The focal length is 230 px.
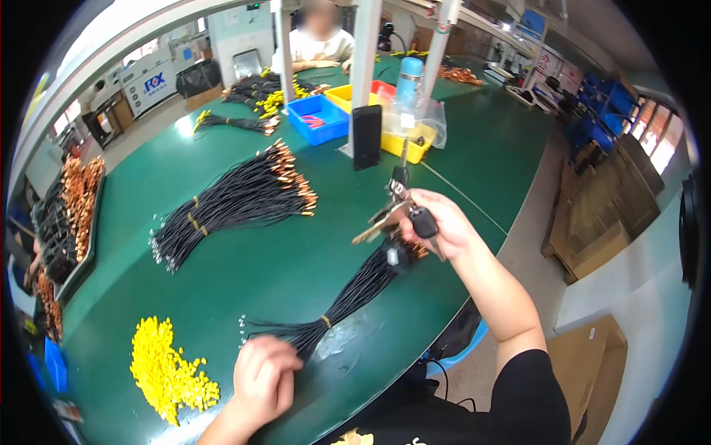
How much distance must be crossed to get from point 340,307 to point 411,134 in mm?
488

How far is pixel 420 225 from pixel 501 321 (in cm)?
20.9

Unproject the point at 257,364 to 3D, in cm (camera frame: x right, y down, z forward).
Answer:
(-9.5, 13.3, 18.3)

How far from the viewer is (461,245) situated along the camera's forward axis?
27.1 cm

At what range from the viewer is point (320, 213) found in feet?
1.591

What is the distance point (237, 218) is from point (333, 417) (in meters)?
0.442

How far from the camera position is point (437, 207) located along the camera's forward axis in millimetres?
265

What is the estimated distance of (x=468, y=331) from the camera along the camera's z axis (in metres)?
0.595

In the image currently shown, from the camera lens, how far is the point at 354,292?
37.1 centimetres

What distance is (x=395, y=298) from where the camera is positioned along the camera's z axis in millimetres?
394

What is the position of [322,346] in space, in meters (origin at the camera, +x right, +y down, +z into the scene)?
(-0.050, 0.190, 0.339)

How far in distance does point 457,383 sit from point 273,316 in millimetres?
1090

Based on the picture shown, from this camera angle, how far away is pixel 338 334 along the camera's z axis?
0.352 m

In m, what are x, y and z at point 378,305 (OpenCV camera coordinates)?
(0.047, 0.131, 0.386)

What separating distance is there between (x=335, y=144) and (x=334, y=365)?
1.800ft

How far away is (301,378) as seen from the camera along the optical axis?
31.2 centimetres

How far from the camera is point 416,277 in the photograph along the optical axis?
1.365ft

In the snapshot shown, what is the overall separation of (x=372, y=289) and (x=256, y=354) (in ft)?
0.780
